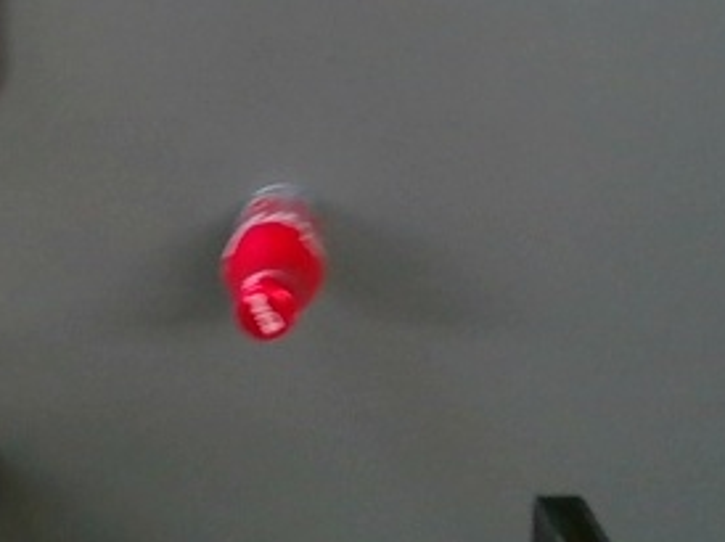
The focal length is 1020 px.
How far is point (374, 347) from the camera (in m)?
0.65
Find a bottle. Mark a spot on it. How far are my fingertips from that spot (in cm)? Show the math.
Where the fingertips would meet: at (220, 515), depth ≈ 15.5 cm
Bottle: at (276, 255), depth ≈ 51.6 cm
Forward = object depth - fingertip depth = 51.6 - 15.5 = 36.1 cm
Right of the fingertips ≈ 0.6 cm
Down from the fingertips ≈ -0.8 cm
Total distance = √(forward² + right² + down²) = √(36.1² + 0.6² + (-0.8)²) = 36.1 cm
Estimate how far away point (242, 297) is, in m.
0.49
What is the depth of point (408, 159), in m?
0.63
